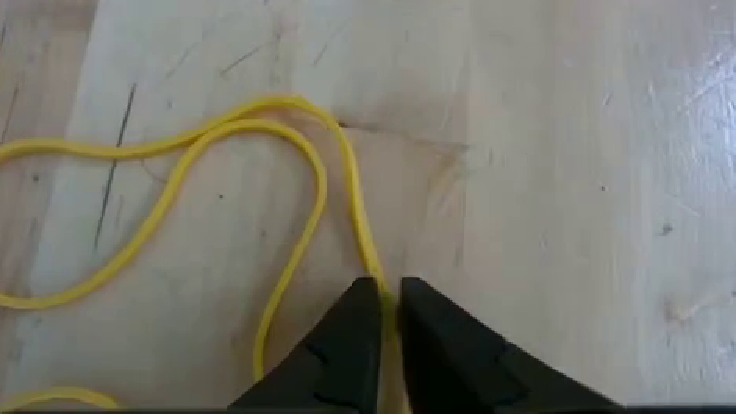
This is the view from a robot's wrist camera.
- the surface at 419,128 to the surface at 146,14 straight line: 6.6 cm.
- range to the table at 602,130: 12.6 cm.
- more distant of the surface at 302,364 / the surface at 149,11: The surface at 149,11.
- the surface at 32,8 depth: 10.6 cm.
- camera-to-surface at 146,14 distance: 11.1 cm.
